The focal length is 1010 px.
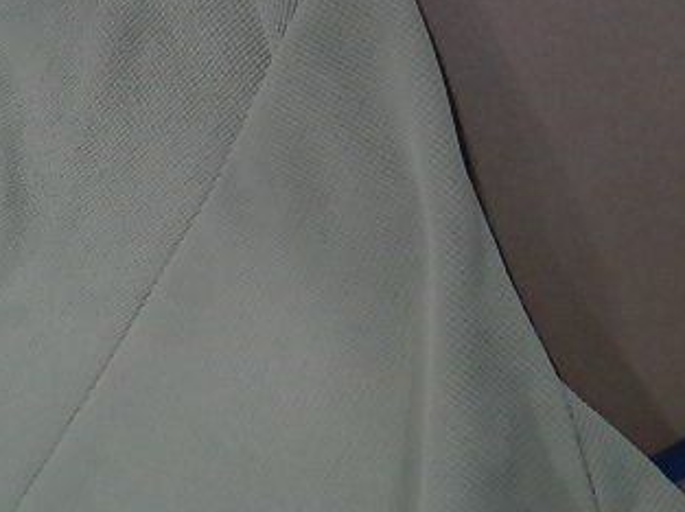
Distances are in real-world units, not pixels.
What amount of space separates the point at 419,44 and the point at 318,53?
0.111 feet

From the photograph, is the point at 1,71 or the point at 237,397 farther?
the point at 1,71

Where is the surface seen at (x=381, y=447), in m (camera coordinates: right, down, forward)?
(0.013, 0.064, 0.343)

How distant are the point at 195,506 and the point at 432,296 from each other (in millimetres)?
122

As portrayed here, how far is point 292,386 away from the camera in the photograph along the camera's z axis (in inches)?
13.91

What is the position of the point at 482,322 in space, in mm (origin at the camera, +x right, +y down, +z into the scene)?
(42, 20, 316)

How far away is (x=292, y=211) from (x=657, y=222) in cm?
11.5

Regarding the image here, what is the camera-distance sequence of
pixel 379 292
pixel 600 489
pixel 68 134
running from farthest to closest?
pixel 68 134
pixel 379 292
pixel 600 489

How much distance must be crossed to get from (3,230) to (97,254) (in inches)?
1.80

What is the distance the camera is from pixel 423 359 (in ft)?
1.08

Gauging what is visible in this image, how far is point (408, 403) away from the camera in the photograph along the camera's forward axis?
339mm

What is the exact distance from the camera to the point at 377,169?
337mm

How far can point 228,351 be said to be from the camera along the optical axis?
0.36m

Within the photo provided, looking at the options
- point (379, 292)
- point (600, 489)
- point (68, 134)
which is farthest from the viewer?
point (68, 134)

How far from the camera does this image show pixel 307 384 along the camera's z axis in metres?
0.35

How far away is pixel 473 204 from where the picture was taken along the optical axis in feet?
1.07

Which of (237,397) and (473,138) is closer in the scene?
(473,138)

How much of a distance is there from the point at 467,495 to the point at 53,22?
0.751 ft

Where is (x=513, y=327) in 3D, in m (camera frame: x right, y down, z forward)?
(0.051, 0.021, 0.315)

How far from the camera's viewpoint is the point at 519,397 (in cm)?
31.1

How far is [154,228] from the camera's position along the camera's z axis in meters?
0.37

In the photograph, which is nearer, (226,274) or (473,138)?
(473,138)
